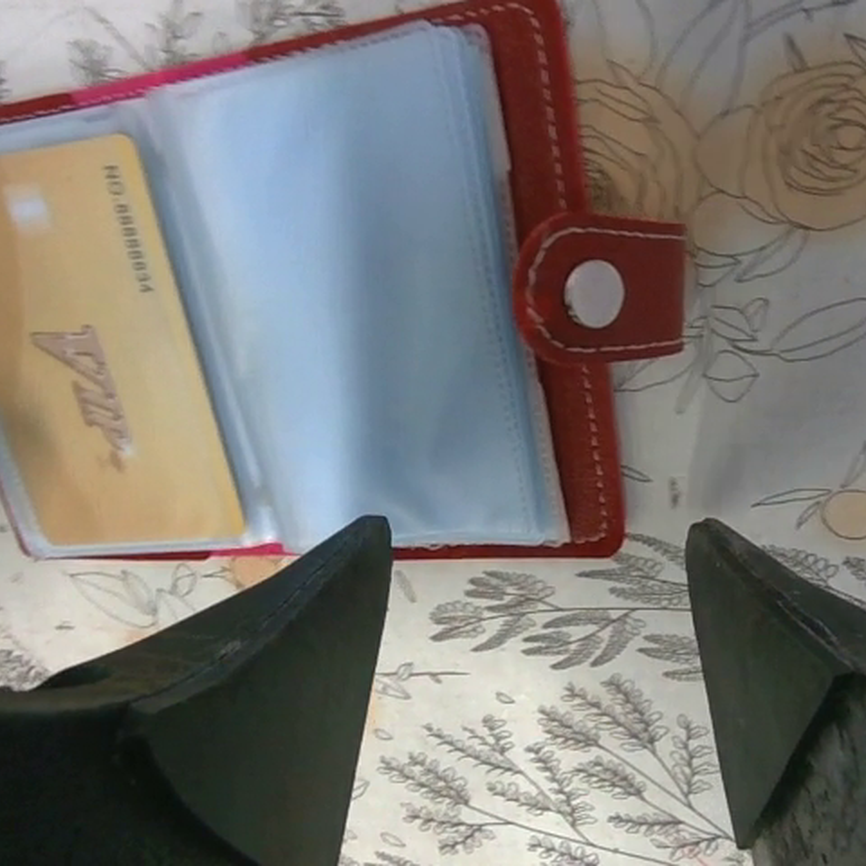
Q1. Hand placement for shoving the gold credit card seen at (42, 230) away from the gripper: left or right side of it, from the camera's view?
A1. right

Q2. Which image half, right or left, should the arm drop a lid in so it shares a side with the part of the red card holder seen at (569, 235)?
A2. right

